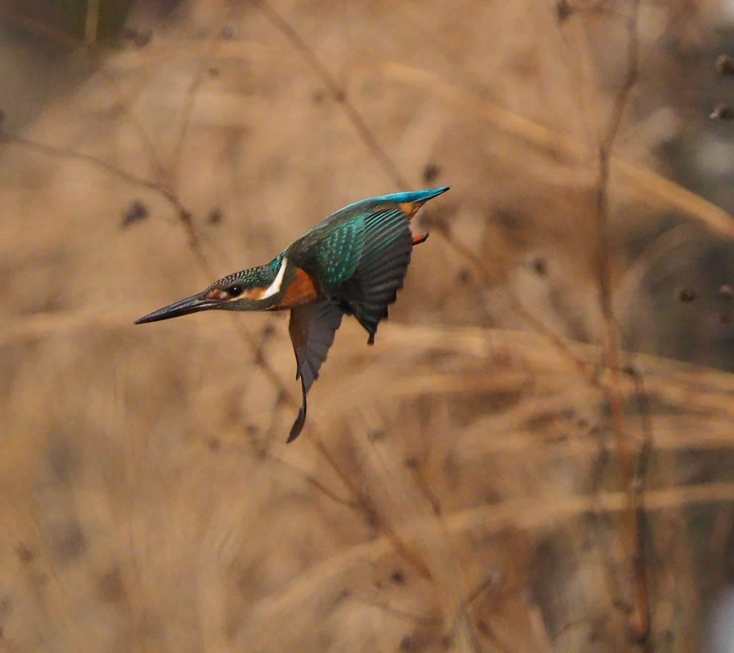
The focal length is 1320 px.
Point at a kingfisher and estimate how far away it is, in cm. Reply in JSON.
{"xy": [324, 280], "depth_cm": 61.6}
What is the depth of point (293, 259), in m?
0.635
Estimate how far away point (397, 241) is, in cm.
60.5
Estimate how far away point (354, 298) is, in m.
0.600
